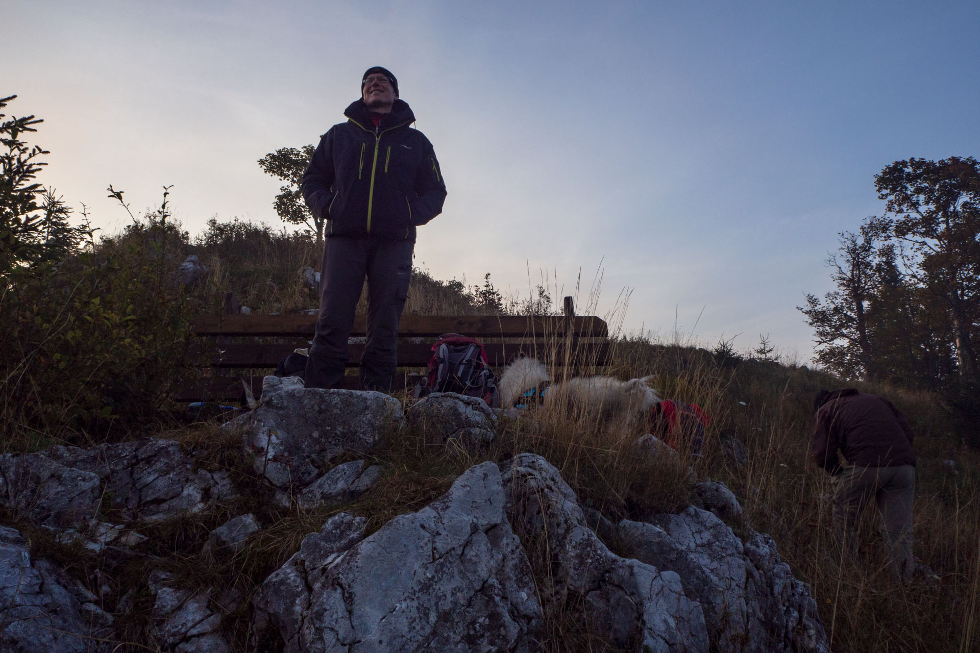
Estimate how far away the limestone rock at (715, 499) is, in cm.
328.9
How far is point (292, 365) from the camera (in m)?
4.48
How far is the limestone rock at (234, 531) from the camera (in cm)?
241.8
